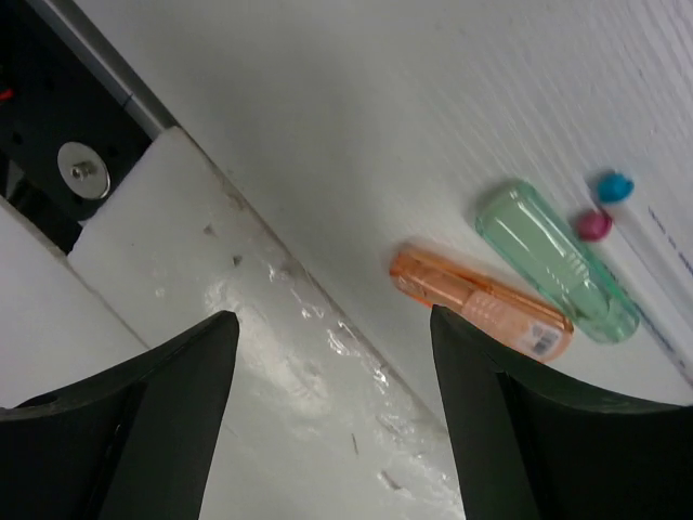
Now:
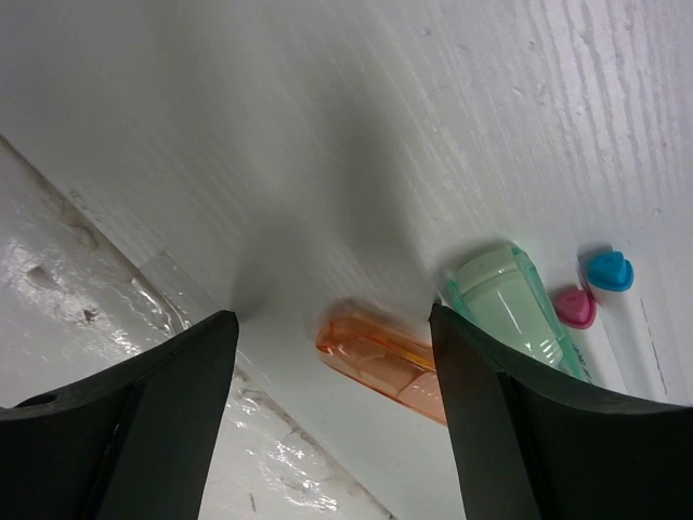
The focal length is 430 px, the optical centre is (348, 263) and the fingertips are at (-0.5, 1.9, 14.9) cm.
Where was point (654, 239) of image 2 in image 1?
[654, 158]
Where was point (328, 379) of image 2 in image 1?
[403, 306]
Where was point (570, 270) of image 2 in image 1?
[582, 194]
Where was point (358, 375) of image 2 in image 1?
[426, 297]
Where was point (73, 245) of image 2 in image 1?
[228, 209]
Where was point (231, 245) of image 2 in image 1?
[326, 201]
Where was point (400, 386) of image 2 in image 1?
[461, 300]
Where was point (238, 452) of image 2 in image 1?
[341, 387]
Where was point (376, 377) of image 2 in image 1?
[440, 296]
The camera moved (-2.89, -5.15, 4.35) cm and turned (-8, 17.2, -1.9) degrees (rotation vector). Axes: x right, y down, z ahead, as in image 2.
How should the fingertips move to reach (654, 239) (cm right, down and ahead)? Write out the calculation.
In image 1: (654, 158)
Lens distortion: small
With the camera's turn undone = (654, 158) rotated by (8, -17.2, 1.9) degrees = (501, 120)
Disparity in x = 501 - 654 = -153 px
Pixels from centre = 501 - 348 = 153 px
Depth = (focal length * move right - pixels from centre * move ahead) / disparity = (430 * (-2.89) - 153 * 4.35) / (-153) = (-1242.7 - 665.55) / (-153) = -1908.25 / (-153) = 12.5 cm
Right of the camera = (x - centre x) * depth / focal length = (654 - 348) * 12.5 / 430 = 8.9 cm
Down from the camera = (y - centre y) * depth / focal length = (239 - 263) * 12.5 / 430 = -0.7 cm
From the fingertips = (right, down, depth) - fingertips = (8.9, -0.7, 12.5) - (-0.5, 1.9, 14.9) = (9.4, -2.6, -2.4) cm
Between the fingers? no
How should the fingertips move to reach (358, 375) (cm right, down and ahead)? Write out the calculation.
In image 1: (426, 297)
Lens distortion: small
With the camera's turn undone = (426, 297) rotated by (8, -17.2, 1.9) degrees = (295, 237)
Disparity in y = 237 - 375 = -138 px
Pixels from centre = 237 - 263 = -26 px
Depth = (focal length * move down - pixels from centre * move ahead) / disparity = (430 * (-5.15) - (-26) * 4.35) / (-138) = (-2214.5 - (-113.1)) / (-138) = -2101.4 / (-138) = 15.2 cm
Right of the camera = (x - centre x) * depth / focal length = (358 - 348) * 15.2 / 430 = 0.4 cm
Down from the camera = (y - centre y) * depth / focal length = (375 - 263) * 15.2 / 430 = 4.0 cm
From the fingertips = (right, down, depth) - fingertips = (0.4, 4.0, 15.2) - (-0.5, 1.9, 14.9) = (0.9, 2.1, 0.3) cm
Between the fingers? maybe
